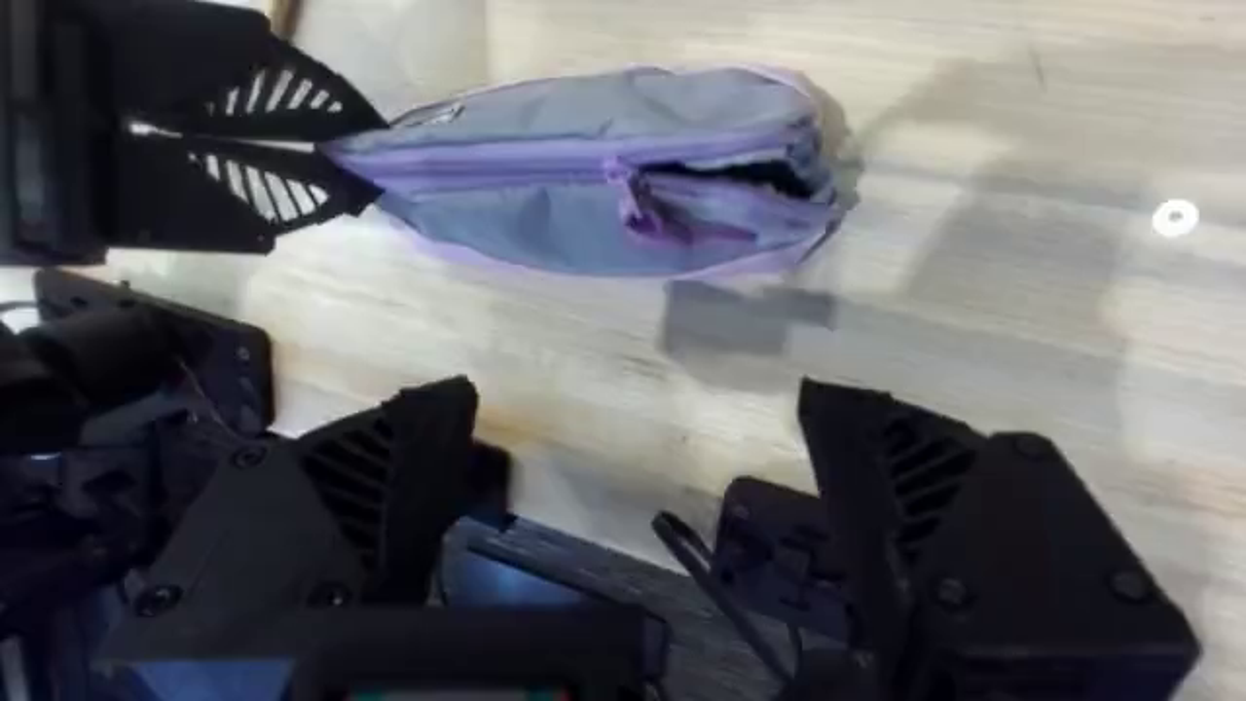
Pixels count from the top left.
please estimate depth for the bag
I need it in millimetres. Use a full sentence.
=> The depth of the bag is 232 mm.
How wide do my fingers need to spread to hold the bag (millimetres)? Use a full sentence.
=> The width across the bag works out to 73 mm.
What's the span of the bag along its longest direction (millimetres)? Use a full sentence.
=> The object referred to as the bag is roughly 179 mm long.
